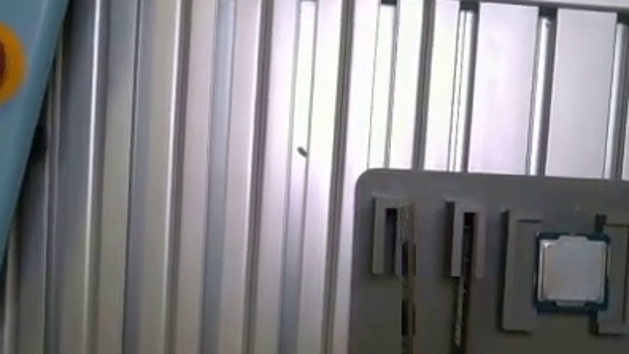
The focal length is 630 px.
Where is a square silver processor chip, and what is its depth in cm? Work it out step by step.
Position in the image: (572, 259)
Edges: (572, 235), (572, 308)
Apparent size = 308 − 235 = 73 px
Actual size ≈ 3.5 cm
Depth = focal length × actual size / apparent size = 630 × 3.5 / 73 = 30.2 cm
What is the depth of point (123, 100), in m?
0.308
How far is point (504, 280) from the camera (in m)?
0.301
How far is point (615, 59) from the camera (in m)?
0.311
